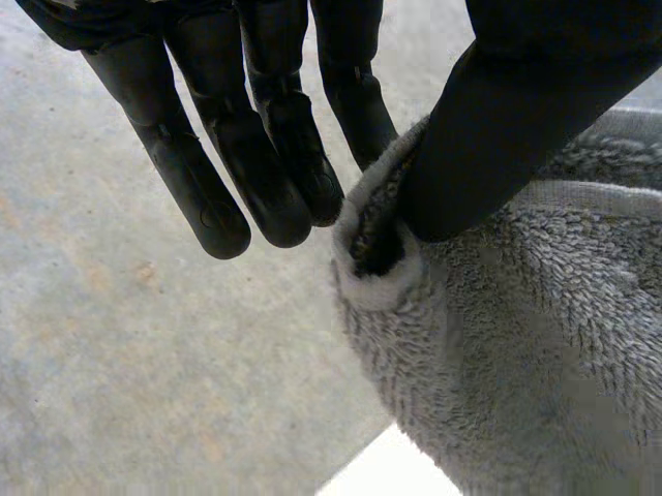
| the spot at pixel column 11, row 175 depth | 0.54 m |
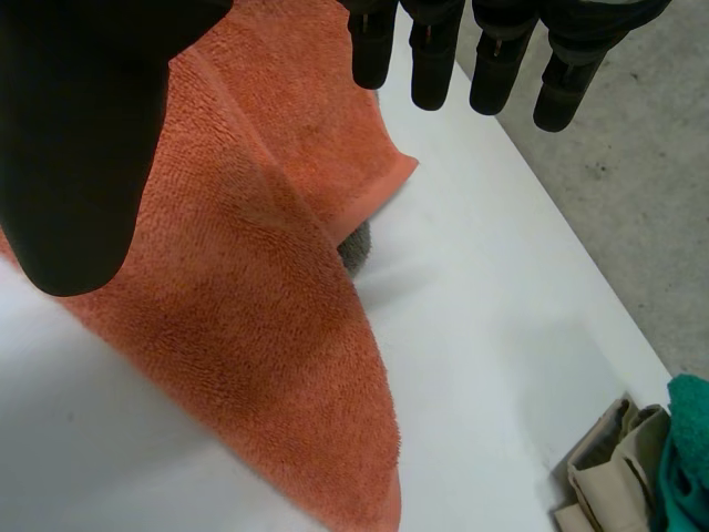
| the spot at pixel column 67, row 372 depth | 0.18 m |
